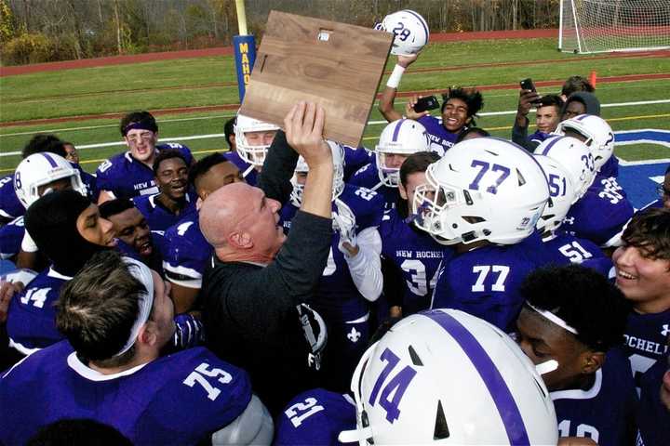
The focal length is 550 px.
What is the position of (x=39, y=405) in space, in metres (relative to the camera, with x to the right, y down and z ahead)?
(-1.10, 0.68, 2.05)

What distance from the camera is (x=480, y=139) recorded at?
10.3 feet

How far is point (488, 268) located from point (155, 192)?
4517 millimetres

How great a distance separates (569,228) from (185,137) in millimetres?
12450

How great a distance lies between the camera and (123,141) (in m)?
14.9

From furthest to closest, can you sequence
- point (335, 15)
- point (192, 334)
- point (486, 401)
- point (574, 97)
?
point (335, 15) > point (574, 97) > point (192, 334) > point (486, 401)

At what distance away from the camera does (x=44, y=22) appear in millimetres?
35250

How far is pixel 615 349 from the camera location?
2.41 meters

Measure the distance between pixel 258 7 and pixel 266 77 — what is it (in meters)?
34.1

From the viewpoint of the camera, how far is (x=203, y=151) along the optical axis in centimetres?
1338

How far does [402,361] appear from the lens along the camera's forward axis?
1.80 m

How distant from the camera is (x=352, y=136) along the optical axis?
213 cm

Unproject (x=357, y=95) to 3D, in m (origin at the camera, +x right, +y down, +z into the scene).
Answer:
(0.09, -0.50, 2.15)

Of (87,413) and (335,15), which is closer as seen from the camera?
(87,413)

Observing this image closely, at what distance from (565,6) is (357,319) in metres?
30.5

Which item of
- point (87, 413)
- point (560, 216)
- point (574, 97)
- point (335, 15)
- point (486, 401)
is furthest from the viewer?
point (335, 15)

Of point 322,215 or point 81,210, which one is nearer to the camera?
point 322,215

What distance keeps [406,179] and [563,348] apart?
2139 millimetres

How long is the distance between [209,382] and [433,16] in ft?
123

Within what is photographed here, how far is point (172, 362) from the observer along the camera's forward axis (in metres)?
2.08

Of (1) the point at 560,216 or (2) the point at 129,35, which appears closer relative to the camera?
(1) the point at 560,216

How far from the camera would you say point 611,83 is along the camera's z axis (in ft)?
61.3

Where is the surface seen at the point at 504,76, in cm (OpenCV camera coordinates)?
(659, -569, 2134)
